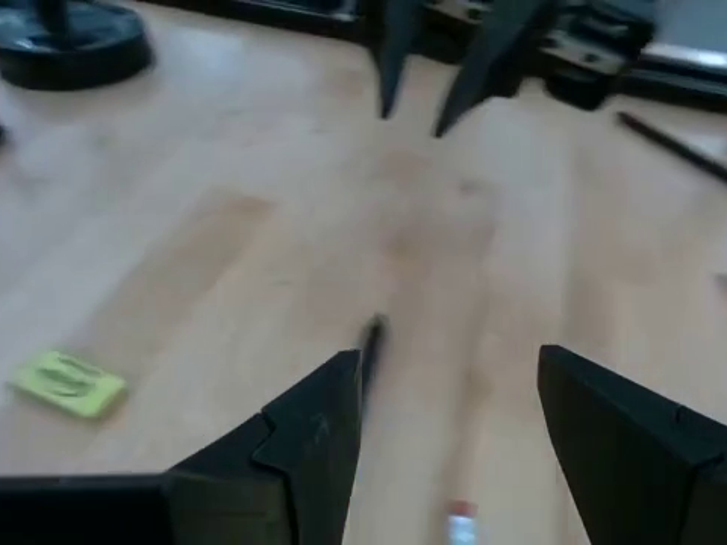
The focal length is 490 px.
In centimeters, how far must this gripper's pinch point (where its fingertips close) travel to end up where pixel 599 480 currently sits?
4.0

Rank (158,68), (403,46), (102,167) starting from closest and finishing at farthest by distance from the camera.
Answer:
(403,46), (102,167), (158,68)

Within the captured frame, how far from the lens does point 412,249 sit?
0.295m

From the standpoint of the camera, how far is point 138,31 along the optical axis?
1.455 ft

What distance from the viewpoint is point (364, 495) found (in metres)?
0.192

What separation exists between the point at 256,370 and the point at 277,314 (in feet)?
0.114

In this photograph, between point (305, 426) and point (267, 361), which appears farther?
point (267, 361)

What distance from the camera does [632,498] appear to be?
6.7cm

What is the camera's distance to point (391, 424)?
0.700ft

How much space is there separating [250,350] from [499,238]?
0.540ft

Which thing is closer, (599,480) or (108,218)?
(599,480)

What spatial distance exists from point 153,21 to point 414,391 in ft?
1.662

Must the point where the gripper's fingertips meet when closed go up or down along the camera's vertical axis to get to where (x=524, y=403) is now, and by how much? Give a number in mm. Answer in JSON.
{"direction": "down", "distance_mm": 41}

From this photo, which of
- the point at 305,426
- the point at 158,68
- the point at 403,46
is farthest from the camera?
the point at 158,68

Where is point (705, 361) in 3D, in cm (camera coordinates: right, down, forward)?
(17.8, 4.6, 24.0)

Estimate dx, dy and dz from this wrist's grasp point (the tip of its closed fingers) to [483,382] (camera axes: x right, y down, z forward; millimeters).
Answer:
(39, 32, 121)

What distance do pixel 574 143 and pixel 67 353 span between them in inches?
14.84

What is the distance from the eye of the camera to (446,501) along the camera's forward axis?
0.190 meters

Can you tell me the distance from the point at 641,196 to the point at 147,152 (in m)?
0.357

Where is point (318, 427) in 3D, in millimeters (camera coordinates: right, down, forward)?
(-6, 22, 71)

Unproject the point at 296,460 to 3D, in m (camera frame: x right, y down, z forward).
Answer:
(-0.008, 0.024, 0.063)

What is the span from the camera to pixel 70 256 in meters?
0.284

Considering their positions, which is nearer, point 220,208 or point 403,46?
point 403,46

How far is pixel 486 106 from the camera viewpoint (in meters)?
0.432

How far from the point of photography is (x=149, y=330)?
0.248m

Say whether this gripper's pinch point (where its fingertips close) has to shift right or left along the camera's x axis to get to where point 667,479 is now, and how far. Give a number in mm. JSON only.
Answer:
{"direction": "right", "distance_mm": 20}

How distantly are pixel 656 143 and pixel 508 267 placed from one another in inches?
8.94
